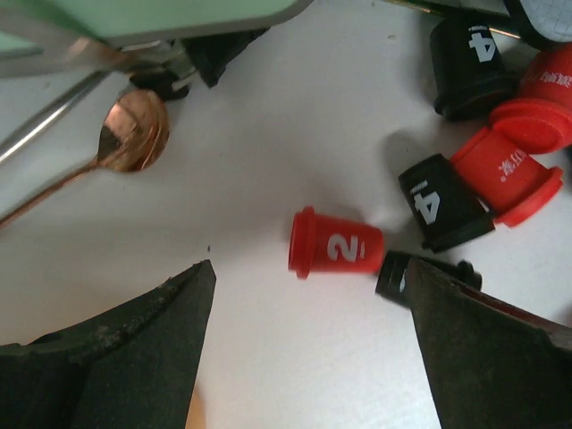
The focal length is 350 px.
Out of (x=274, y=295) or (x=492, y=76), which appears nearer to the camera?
(x=492, y=76)

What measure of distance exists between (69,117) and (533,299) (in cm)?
27.2

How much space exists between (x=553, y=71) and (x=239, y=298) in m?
0.184

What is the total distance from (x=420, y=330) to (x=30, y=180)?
221 mm

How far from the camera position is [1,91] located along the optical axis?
0.201 m

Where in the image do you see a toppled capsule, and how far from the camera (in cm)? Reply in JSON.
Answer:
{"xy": [335, 248], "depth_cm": 16.0}

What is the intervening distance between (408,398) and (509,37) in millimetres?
194

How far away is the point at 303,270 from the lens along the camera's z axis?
0.532 feet

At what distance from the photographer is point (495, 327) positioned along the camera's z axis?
7.6cm

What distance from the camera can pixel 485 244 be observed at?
18.2cm

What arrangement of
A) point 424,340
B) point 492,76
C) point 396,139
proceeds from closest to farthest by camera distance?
point 424,340 → point 492,76 → point 396,139

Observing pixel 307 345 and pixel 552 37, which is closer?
pixel 552 37

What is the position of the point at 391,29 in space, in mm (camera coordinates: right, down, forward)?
(53, -96, 178)

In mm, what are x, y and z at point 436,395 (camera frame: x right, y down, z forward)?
(45, 54, 104)

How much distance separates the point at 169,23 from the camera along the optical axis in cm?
13.8

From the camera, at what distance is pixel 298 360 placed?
0.639 feet

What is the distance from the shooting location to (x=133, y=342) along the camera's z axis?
76 mm

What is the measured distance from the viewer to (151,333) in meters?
0.086
